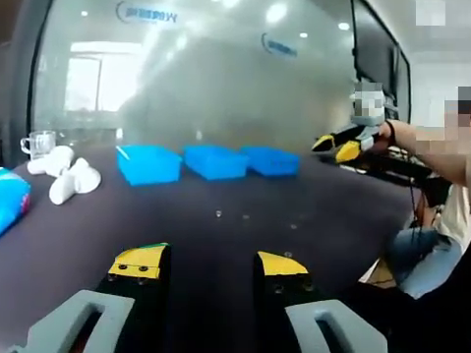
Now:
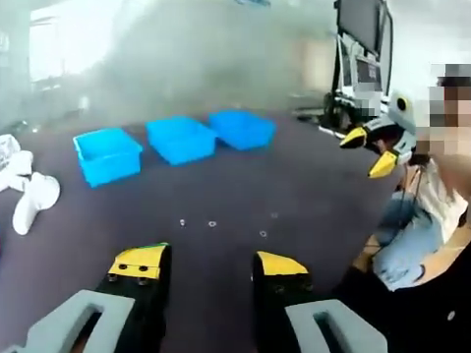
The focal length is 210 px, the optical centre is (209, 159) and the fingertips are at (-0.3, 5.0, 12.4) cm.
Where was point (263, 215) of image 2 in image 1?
[284, 226]
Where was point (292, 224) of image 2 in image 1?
[308, 235]
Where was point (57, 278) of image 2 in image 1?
[79, 252]
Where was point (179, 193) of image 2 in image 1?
[212, 200]
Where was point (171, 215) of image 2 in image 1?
[204, 216]
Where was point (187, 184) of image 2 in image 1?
[221, 193]
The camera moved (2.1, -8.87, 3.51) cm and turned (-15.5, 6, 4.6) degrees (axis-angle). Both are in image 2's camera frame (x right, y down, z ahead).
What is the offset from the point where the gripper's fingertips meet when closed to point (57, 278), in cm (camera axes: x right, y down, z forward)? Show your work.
In image 1: (79, 252)
Lens distortion: too large to triangulate
Depth ≈ 16.6 cm
Right of the camera ≈ -17.9 cm
Down from the camera ≈ 14.1 cm
Offset = (right, down, depth) - fingertips = (-17.9, 14.1, 16.6) - (-0.3, 5.0, 12.4) = (-17.6, 9.1, 4.2) cm
Between the fingers? no
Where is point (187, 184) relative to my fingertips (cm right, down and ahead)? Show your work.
In image 1: (221, 193)
Lens distortion: small
Without the rotation = (221, 193) rotated by (15.5, -6, -4.6) degrees = (199, 136)
Parallax in y = 136 - 184 = -48 px
Pixels from centre = 136 - 159 = -23 px
Depth = (focal length × move down - pixels from centre × move ahead) / parallax = (210 × (-8.87) - (-23) × 3.51) / (-48) = (-1862.7 - (-80.73)) / (-48) = -1781.97 / (-48) = 37.1 cm
Right of the camera = (x - centre x) × depth / focal length = (187 - 209) × 37.1 / 210 = -3.9 cm
Down from the camera = (y - centre y) × depth / focal length = (184 - 159) × 37.1 / 210 = 4.4 cm
Offset = (right, down, depth) - fingertips = (-3.9, 4.4, 37.1) - (-0.3, 5.0, 12.4) = (-3.6, -0.6, 24.7) cm
Between the fingers? no
